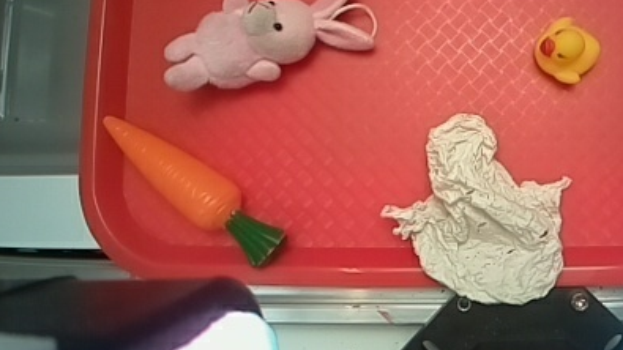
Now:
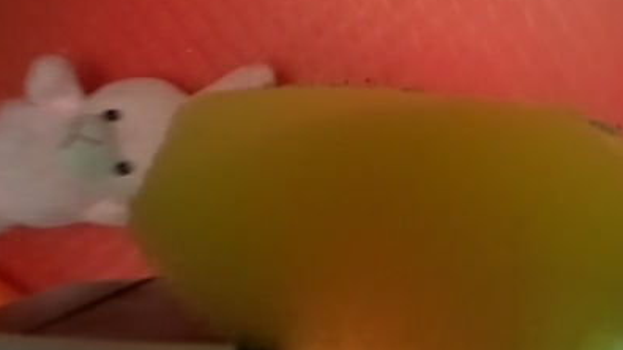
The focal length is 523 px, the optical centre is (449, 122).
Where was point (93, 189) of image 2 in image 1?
[258, 49]
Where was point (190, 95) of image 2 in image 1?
[309, 5]
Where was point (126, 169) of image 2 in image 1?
[280, 28]
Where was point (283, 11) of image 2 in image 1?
out of view
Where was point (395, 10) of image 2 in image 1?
out of view
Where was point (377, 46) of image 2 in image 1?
out of view
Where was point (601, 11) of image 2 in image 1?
out of view
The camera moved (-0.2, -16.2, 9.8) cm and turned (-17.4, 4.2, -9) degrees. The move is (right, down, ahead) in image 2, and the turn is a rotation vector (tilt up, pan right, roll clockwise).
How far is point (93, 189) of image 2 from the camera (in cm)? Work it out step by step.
Match in image 1: (258, 49)
Lens distortion: too large to triangulate
Depth ≈ 15.8 cm
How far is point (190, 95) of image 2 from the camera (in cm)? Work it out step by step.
Match in image 1: (309, 5)
Lens distortion: small
Corrected for the turn = (309, 5) rotated by (17.4, -4.2, 9) degrees = (282, -214)
Disparity in y = -214 − 95 = -309 px
Pixels from centre = -214 − 122 = -336 px
Depth = (focal length × move down − pixels from centre × move ahead) / disparity = (523 × (-16.2) − (-336) × 9.8) / (-309) = (-8472.6 − (-3292.8)) / (-309) = -5179.8 / (-309) = 16.8 cm
